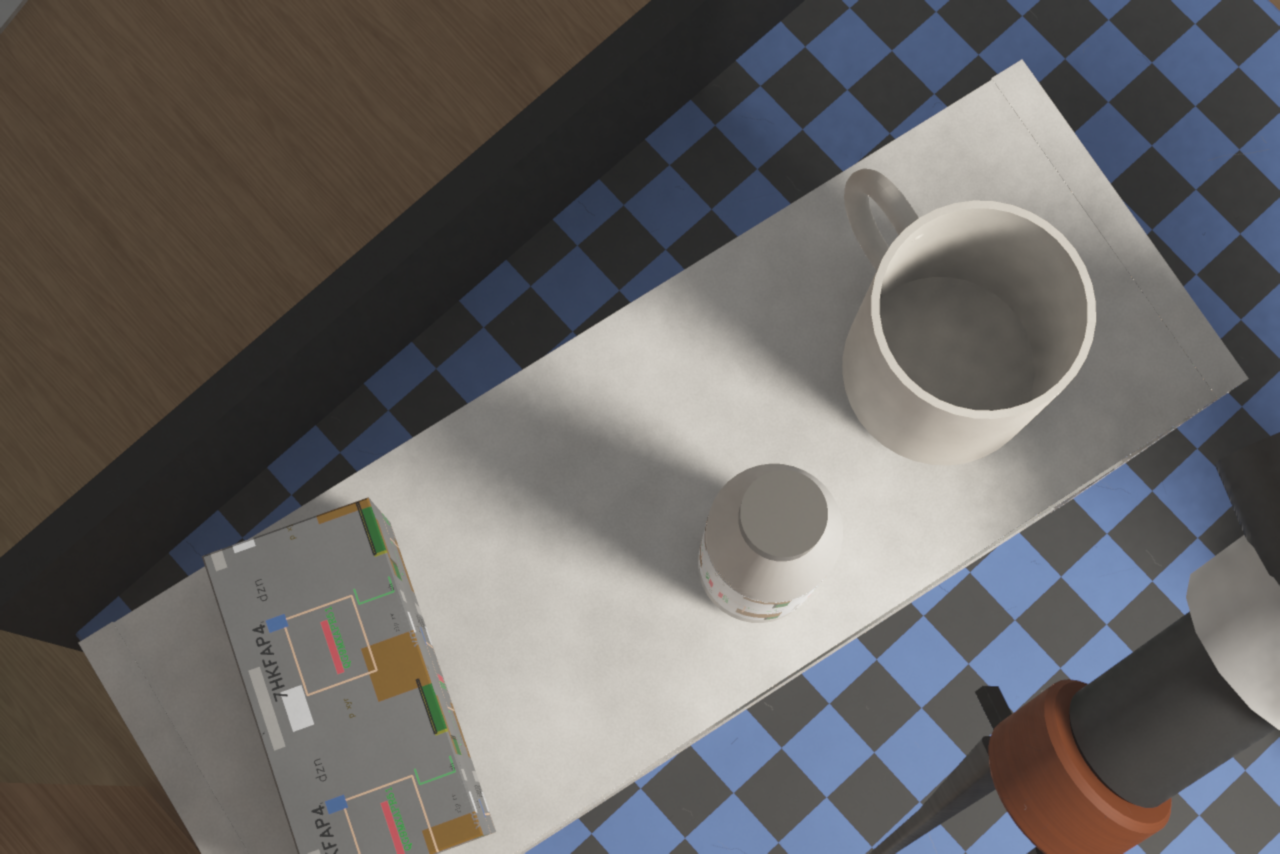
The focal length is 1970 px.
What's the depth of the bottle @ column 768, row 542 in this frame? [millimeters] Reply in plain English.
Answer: The camera sees the bottle @ column 768, row 542 at a depth of 669 mm.
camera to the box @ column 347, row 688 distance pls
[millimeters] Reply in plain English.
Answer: The range from the camera to the box @ column 347, row 688 is 732 mm.
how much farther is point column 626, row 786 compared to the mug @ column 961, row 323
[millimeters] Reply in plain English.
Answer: Relative to the mug @ column 961, row 323, point column 626, row 786 is further back by 285 mm.
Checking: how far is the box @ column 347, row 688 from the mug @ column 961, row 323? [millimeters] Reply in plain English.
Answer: The vector from the box @ column 347, row 688 to the mug @ column 961, row 323 has a length of 297 mm.
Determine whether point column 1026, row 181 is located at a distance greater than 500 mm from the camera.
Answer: Yes.
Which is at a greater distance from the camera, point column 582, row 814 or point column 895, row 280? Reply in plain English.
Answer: Between point column 582, row 814 and point column 895, row 280, the one lying at greater depth is point column 582, row 814.
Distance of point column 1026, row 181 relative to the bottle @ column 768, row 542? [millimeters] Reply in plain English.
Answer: distance from the bottle @ column 768, row 542 to point column 1026, row 181 is roughly 257 mm
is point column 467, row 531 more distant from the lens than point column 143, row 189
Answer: No.
